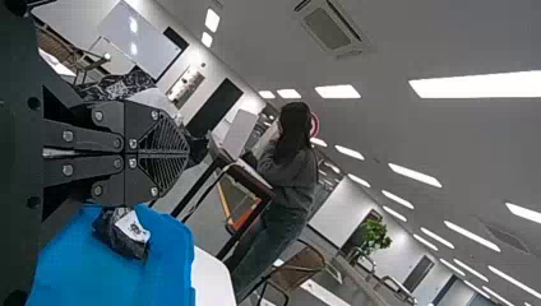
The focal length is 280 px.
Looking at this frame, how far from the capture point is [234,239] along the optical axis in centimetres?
136.5

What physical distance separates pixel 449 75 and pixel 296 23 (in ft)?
6.85

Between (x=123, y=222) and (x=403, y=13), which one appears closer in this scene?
(x=123, y=222)

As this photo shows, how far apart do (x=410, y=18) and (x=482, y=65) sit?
2.241ft

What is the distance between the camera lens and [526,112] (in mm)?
2334

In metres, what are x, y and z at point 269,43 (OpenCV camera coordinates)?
(-0.090, -1.956, 5.012)

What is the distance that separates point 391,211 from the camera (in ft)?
25.68

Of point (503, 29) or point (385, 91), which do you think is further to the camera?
point (385, 91)

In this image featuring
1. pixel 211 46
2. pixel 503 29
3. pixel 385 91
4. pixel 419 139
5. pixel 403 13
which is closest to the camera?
pixel 503 29

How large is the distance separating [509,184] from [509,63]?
2.15m

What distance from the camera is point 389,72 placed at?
3.15 meters

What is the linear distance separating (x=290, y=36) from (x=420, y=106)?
6.957 ft

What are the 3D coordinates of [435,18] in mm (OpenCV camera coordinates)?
(1242, -1031, 2121)

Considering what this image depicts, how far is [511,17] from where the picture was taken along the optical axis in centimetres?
172.9

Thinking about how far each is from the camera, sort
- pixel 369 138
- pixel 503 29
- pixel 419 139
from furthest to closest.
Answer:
pixel 369 138 → pixel 419 139 → pixel 503 29

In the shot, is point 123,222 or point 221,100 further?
point 221,100

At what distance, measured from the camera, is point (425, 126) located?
3651mm

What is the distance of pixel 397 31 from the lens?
8.220ft

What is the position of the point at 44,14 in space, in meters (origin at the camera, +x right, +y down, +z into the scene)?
(-5.099, -3.035, 6.087)

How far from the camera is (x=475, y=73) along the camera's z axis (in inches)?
89.98

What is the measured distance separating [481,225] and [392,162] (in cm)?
198.7

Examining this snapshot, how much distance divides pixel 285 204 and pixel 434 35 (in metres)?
1.89

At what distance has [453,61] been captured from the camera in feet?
7.70
